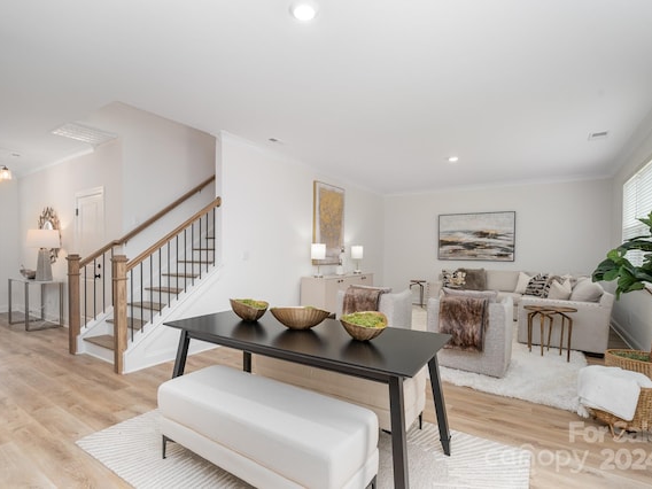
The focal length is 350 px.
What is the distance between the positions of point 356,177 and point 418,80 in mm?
3782

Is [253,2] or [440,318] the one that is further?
[440,318]

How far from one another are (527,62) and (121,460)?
12.2 ft

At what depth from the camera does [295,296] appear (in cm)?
561

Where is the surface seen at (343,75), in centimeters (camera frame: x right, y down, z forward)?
(14, -134, 279)

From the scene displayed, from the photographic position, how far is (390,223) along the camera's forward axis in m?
8.45

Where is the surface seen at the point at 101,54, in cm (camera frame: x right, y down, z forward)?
(-161, -136, 251)

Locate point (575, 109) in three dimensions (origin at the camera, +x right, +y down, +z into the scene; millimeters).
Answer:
(2411, -1303, 3455)

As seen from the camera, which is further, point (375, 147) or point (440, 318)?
point (375, 147)

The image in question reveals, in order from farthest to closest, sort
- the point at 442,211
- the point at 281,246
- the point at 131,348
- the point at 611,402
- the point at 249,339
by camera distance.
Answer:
the point at 442,211, the point at 281,246, the point at 131,348, the point at 611,402, the point at 249,339

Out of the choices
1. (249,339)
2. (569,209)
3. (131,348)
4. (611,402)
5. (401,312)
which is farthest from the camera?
(569,209)

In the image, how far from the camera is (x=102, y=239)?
196 inches

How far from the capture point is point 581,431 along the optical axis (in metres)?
2.43

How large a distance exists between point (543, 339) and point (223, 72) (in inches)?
183

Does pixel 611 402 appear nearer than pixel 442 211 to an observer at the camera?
Yes

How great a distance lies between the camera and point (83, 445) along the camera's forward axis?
214cm

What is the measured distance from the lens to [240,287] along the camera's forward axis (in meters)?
4.53

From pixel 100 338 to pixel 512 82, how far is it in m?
5.05

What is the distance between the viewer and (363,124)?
3.90 meters

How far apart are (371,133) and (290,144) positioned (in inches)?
42.9

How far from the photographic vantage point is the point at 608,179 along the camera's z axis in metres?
6.29

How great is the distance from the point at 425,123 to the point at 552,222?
174 inches

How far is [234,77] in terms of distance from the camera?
2.86 m
